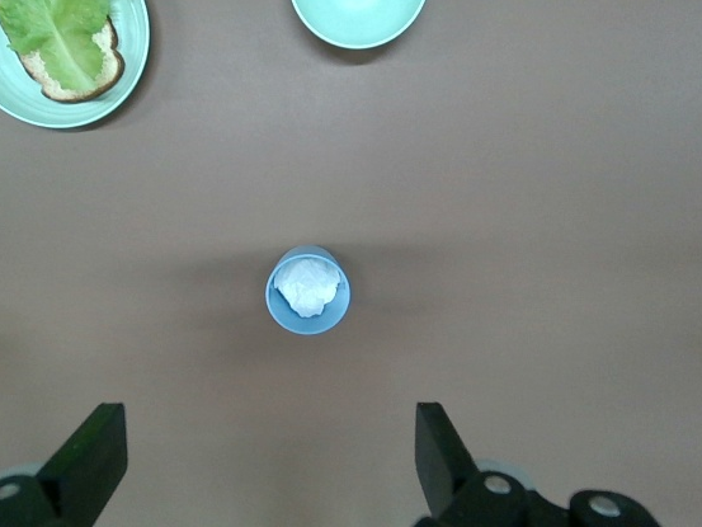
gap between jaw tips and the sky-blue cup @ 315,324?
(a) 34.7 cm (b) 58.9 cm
(a)
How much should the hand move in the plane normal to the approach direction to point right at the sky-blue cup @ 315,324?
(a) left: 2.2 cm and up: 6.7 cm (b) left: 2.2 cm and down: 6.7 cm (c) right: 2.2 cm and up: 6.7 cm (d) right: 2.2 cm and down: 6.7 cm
(d)
